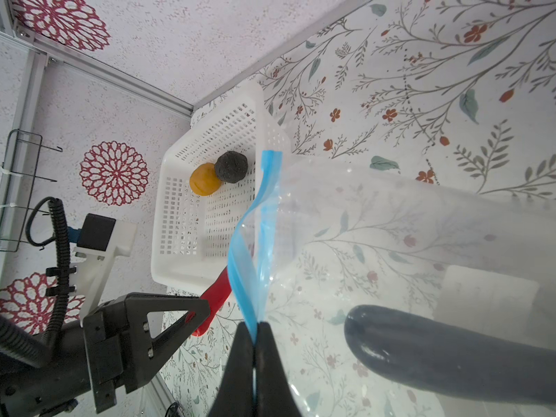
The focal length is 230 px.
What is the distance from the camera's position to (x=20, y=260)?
48.0 centimetres

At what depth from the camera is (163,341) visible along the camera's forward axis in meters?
0.211

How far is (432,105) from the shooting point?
0.832 feet

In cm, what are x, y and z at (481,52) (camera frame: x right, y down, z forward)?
(18.7, -13.6, 23.2)

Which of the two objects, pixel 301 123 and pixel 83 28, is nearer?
pixel 301 123

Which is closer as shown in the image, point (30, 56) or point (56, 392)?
point (56, 392)

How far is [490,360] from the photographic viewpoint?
16.9 centimetres

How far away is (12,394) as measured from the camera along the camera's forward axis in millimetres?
150

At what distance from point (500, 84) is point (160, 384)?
0.821 m

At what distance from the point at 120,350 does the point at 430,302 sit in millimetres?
258

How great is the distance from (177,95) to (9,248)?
54.6 cm

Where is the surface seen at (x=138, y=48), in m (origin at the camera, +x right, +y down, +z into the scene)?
(-0.326, -0.349, 0.501)

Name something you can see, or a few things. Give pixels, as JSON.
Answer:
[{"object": "zip-top bag", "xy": [393, 216]}, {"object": "zipper", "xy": [240, 260]}]

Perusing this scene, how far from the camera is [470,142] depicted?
0.752 ft

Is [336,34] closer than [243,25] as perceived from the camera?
Yes

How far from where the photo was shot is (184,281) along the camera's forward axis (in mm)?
367

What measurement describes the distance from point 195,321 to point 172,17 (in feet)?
1.650

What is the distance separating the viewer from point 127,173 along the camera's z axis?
2.074 feet
